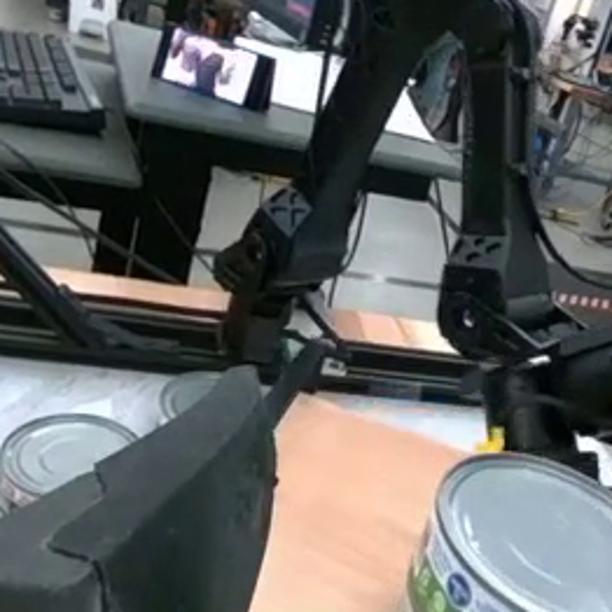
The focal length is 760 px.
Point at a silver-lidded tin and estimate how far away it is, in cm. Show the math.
Pixel: (54, 449)
Edge pixels: (1, 476), (112, 421)
Size in the image = sqrt((112 - 1)^2 + (476 - 421)^2) = 124 px
True size: about 8.4 cm
Depth = focal length * true size / size in the image = 760 * 8.4 / 124 = 51.5 cm
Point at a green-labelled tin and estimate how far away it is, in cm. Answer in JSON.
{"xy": [543, 573], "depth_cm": 22.3}
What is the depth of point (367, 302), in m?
2.993
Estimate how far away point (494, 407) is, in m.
0.501
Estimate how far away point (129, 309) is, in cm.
70.3
